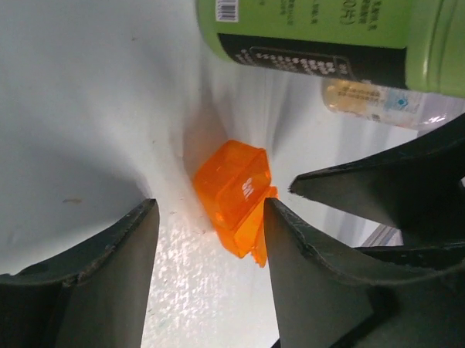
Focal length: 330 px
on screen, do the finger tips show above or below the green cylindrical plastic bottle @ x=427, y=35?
The finger tips appear below the green cylindrical plastic bottle @ x=427, y=35 in the 2D image.
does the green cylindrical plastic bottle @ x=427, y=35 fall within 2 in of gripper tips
No.
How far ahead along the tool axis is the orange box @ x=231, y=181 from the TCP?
The gripper's remaining advance to be level with the orange box @ x=231, y=181 is 1.1 cm.
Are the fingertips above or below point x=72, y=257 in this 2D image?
In the 2D image, the fingertips are above point x=72, y=257.
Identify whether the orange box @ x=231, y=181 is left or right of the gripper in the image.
In the photo, the orange box @ x=231, y=181 is found to the right of the gripper.
